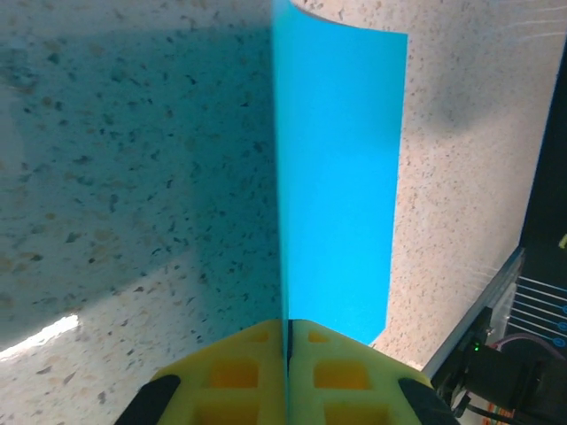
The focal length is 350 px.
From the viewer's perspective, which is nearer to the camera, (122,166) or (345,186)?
(122,166)

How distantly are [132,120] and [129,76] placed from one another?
11mm

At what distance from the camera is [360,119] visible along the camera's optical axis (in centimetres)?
17.1

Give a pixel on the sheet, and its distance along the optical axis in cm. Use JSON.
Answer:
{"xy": [341, 176], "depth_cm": 16.9}

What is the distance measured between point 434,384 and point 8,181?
0.441 meters

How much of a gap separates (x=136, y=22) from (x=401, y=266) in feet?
0.727

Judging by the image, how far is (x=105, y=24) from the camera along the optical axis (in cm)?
8.5

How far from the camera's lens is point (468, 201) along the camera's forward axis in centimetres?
32.9

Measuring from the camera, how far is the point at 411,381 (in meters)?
0.061

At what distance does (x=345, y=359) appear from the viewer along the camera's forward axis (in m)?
0.069

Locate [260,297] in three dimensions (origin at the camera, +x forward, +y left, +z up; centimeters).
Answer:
(14.9, 1.0, -3.7)

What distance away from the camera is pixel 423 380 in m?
0.061

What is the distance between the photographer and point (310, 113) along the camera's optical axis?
0.470 feet

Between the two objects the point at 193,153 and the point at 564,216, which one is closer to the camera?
the point at 193,153

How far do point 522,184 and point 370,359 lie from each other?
1.788ft

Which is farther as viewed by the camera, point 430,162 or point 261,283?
point 430,162

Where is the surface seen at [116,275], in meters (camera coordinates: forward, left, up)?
(0.101, 0.049, -0.019)

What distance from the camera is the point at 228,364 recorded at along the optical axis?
69 mm
